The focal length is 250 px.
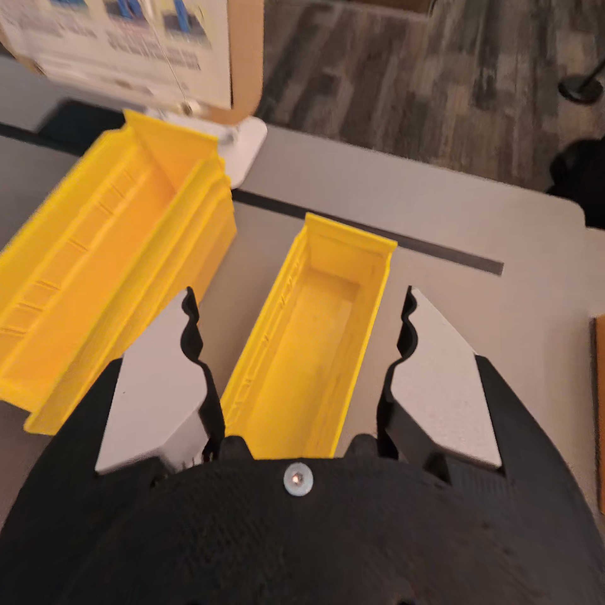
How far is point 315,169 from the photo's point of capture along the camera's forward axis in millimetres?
437

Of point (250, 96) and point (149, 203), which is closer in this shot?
point (250, 96)

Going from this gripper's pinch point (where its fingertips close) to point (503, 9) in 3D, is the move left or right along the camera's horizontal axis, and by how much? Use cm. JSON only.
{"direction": "right", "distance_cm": 147.9}

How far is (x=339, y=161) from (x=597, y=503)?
0.574 metres

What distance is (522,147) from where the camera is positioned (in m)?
1.416

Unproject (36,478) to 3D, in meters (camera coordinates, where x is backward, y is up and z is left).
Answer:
(-0.054, -0.038, 0.057)

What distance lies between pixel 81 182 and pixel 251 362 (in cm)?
23.6

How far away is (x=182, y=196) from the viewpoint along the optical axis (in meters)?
0.231

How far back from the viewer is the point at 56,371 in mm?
270

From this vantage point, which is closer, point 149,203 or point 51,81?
point 149,203

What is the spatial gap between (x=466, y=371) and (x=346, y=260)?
26.3cm

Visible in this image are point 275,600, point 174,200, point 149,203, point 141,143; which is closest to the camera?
point 275,600

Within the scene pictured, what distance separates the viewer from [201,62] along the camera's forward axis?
26.0 cm

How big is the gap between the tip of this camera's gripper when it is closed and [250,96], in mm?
247

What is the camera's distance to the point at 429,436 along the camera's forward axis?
0.061m

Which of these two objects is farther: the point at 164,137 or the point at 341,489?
the point at 164,137

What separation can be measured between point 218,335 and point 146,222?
169 millimetres

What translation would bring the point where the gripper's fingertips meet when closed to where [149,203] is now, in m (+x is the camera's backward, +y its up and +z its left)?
(-0.163, 0.110, 0.189)

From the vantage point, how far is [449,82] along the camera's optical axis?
5.233ft

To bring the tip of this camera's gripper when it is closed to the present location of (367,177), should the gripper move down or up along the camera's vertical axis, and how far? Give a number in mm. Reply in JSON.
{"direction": "up", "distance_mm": 200}

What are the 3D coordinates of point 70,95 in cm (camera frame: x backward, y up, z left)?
(-48.5, 39.5, 44.4)

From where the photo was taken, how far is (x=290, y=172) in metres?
0.435

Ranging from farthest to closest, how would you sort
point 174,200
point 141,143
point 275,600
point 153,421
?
point 141,143 > point 174,200 > point 153,421 > point 275,600

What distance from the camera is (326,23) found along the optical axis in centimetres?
179.6

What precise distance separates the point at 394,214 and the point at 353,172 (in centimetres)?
10.6

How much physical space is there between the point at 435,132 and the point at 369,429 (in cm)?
174.2

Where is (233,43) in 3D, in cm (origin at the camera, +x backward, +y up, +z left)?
(-24.4, 24.9, 6.6)
